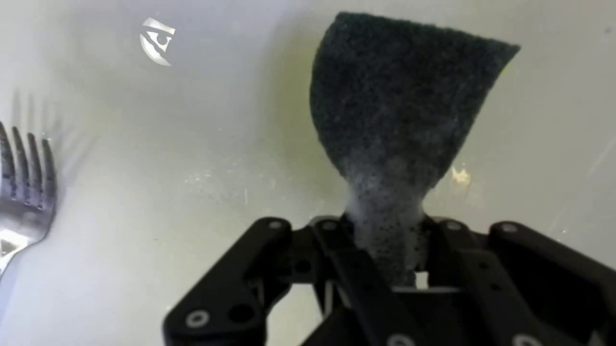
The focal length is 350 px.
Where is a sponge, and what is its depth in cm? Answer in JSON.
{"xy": [405, 73], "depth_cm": 11.6}
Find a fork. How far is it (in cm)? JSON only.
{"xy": [29, 193], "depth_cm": 18.1}
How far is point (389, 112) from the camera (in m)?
0.121
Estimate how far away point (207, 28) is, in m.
0.171
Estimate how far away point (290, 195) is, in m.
0.200
